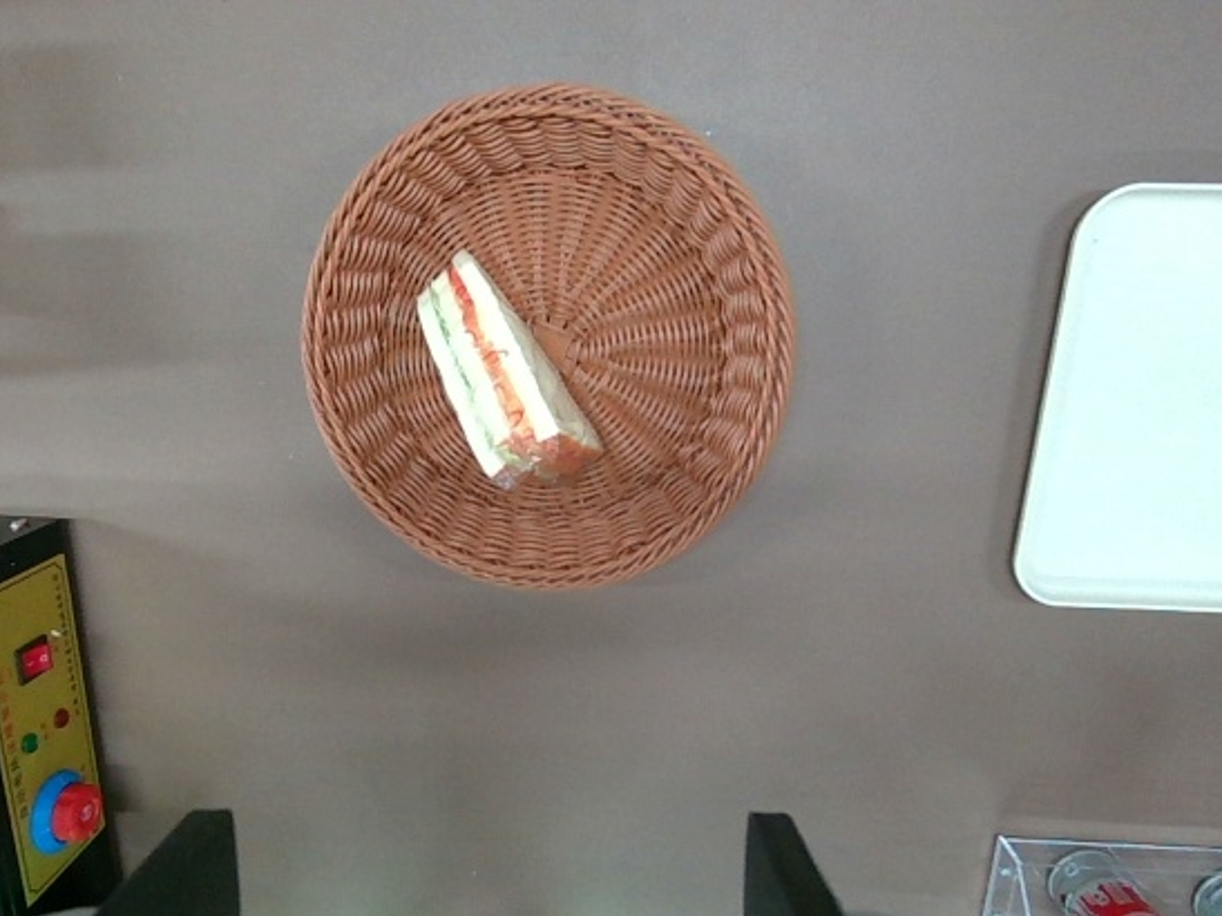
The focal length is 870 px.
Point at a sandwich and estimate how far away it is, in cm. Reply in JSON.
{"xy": [501, 380], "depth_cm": 47.5}
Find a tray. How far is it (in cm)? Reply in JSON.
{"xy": [1160, 403], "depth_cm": 54.6}
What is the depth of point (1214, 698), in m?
0.602
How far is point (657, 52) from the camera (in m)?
0.510
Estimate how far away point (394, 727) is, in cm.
65.8
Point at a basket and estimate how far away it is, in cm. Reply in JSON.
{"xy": [669, 269], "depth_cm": 53.5}
